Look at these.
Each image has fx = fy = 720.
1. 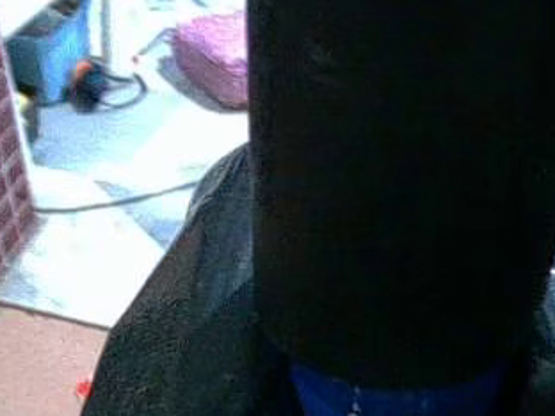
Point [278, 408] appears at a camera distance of 6.1 cm.
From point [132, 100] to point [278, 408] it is 149.9 cm.
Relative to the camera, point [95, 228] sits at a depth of 124.0 cm.
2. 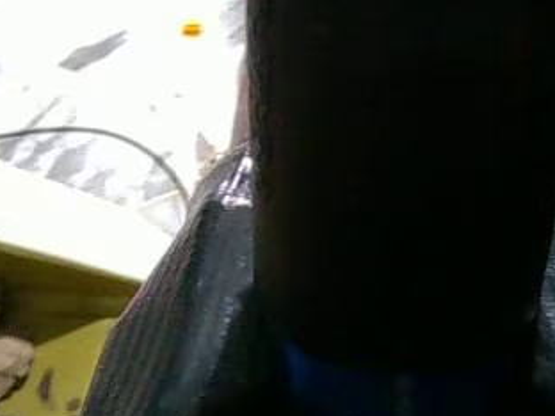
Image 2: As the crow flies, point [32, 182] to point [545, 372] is 106.4 cm.
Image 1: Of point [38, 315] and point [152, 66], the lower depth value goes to point [38, 315].
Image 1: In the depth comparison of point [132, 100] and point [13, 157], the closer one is point [13, 157].
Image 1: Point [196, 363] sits 6.0 cm from the camera.
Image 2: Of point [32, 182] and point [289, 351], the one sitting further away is point [32, 182].
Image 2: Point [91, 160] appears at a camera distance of 109.9 cm.
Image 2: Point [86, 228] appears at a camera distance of 101.7 cm.
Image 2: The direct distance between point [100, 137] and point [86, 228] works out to 17.8 cm.
